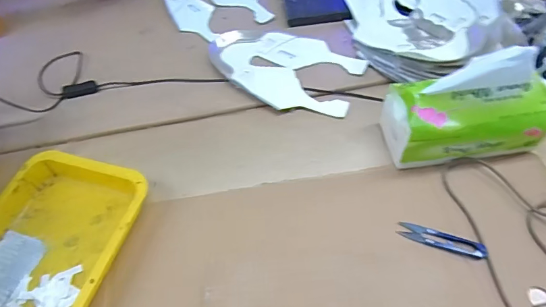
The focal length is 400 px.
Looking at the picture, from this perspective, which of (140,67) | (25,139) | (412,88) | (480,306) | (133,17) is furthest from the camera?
(133,17)

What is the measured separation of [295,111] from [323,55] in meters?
0.135

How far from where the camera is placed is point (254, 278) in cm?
47.4

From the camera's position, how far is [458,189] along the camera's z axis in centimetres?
54.6

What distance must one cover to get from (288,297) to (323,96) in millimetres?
341

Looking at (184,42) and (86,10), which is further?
(86,10)

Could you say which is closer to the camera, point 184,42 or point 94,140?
point 94,140

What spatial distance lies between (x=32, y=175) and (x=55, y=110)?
146mm

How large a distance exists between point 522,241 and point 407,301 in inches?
6.61

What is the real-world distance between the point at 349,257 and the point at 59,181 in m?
0.425

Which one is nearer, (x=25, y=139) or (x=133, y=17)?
(x=25, y=139)

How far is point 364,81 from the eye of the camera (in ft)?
2.207

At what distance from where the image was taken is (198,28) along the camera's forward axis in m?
0.766

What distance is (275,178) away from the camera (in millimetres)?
608

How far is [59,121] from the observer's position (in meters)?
0.642

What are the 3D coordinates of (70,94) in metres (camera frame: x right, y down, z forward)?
(-0.352, -0.102, 0.668)

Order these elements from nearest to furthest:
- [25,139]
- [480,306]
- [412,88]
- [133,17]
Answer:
1. [480,306]
2. [412,88]
3. [25,139]
4. [133,17]

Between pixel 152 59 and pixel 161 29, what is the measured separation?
0.081 meters

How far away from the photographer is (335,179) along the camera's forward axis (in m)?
0.561

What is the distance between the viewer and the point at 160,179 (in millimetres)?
569

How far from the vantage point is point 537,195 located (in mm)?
548

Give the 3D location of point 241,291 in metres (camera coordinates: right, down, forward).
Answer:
(-0.038, 0.164, 0.468)

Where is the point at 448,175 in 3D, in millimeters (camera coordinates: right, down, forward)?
(242, 31, 560)
